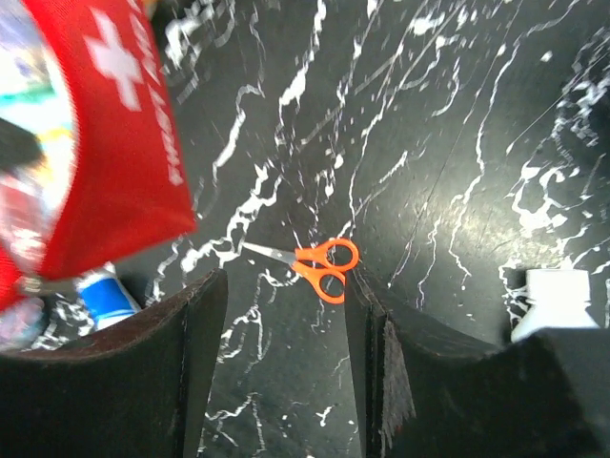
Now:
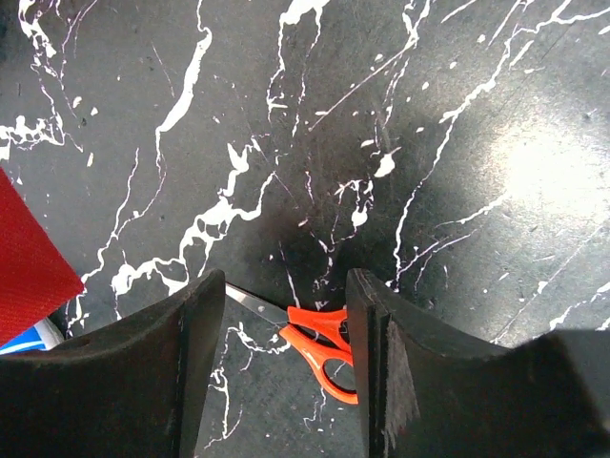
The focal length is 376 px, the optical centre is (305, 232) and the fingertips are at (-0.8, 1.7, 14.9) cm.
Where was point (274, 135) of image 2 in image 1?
[280, 156]
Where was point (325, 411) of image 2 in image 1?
[324, 316]
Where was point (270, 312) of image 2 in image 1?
[284, 256]
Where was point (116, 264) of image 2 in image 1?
[185, 251]
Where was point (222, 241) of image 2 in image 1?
[254, 222]
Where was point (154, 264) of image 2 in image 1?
[211, 245]
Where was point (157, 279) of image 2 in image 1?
[214, 255]
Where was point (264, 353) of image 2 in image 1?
[283, 287]
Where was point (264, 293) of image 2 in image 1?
[280, 245]
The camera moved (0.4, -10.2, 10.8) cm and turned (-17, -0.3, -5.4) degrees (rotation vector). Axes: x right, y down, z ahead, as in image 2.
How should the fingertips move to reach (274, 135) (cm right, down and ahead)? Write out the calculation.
In image 1: (280, 156)
Lens distortion: small
Without the rotation = (280, 156) rotated by (17, 0.3, 5.4) degrees = (293, 26)
Parallax in y = 26 − 135 = -109 px
Pixels from centre = 26 − 232 = -206 px
Depth = (focal length × move down − pixels from centre × move ahead) ÷ parallax = (376 × (-10.2) − (-206) × 10.8) ÷ (-109) = (-3835.2 − (-2224.8)) ÷ (-109) = -1610.4 ÷ (-109) = 14.8 cm
Right of the camera = (x − centre x) × depth ÷ focal length = (274 − 305) × 14.8 ÷ 376 = -1.2 cm
Down from the camera = (y − centre y) × depth ÷ focal length = (135 − 232) × 14.8 ÷ 376 = -3.8 cm
From the fingertips = (right, down, depth) − fingertips = (-1.2, -3.8, 14.8) − (-0.8, 1.7, 14.9) = (-0.4, -5.5, -0.1) cm
Between the fingers? no
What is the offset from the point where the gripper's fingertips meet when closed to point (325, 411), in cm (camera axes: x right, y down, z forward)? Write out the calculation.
In image 1: (324, 316)
Lens distortion: small
Without the rotation = (324, 316) rotated by (17, 0.3, 5.4) degrees = (323, 205)
Parallax in y = 205 − 411 = -206 px
Pixels from centre = 205 − 232 = -27 px
Depth = (focal length × move down − pixels from centre × move ahead) ÷ parallax = (376 × (-10.2) − (-27) × 10.8) ÷ (-206) = (-3835.2 − (-291.6)) ÷ (-206) = -3543.6 ÷ (-206) = 17.2 cm
Right of the camera = (x − centre x) × depth ÷ focal length = (325 − 305) × 17.2 ÷ 376 = 0.9 cm
Down from the camera = (y − centre y) × depth ÷ focal length = (411 − 232) × 17.2 ÷ 376 = 8.2 cm
From the fingertips = (right, down, depth) − fingertips = (0.9, 8.2, 17.2) − (-0.8, 1.7, 14.9) = (1.7, 6.5, 2.3) cm
Between the fingers? no
